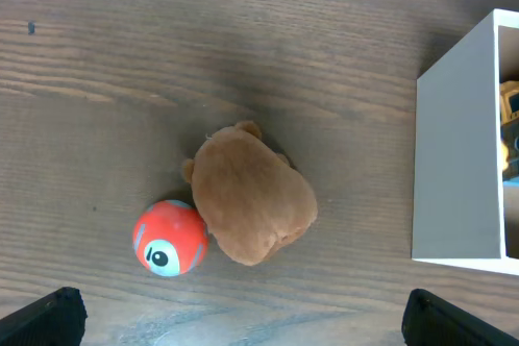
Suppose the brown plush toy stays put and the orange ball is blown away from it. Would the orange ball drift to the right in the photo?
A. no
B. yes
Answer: A
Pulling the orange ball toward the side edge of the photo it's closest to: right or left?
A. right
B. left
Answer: B
